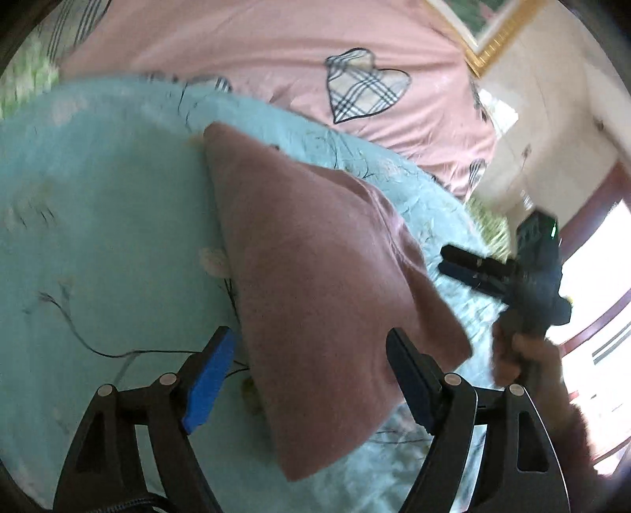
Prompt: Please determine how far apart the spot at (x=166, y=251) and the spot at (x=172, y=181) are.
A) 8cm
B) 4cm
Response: A

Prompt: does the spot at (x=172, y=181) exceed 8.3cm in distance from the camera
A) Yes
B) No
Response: A

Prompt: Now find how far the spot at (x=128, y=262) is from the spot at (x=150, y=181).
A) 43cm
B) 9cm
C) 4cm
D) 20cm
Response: B

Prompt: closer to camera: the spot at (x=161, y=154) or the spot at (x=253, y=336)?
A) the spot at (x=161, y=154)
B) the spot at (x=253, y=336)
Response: B

